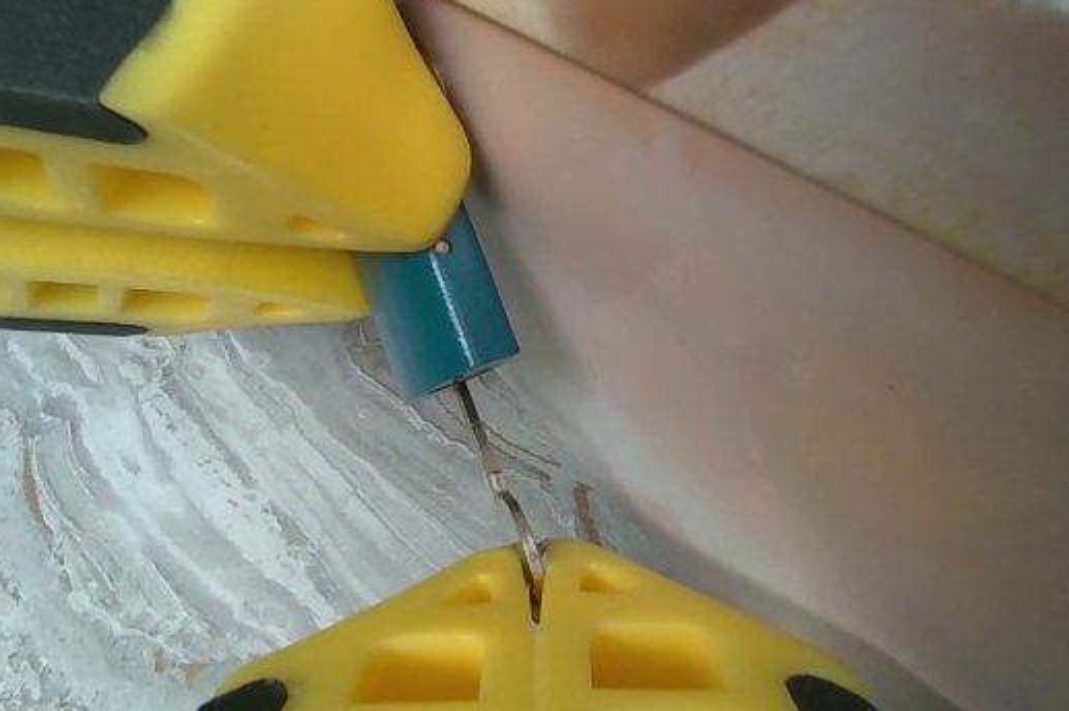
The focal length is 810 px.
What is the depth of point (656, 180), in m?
0.069
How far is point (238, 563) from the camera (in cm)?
17.4
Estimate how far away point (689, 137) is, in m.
0.062
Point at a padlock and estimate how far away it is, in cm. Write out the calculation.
Pixel: (445, 315)
Endpoints: (416, 256), (464, 381)
Size in the image = √((464 - 416)² + (381 - 256)²) = 134 px
Physical size ≈ 1.6 cm
Distance = focal length · physical size / size in the image = 810 · 1.6 / 134 = 9.7 cm
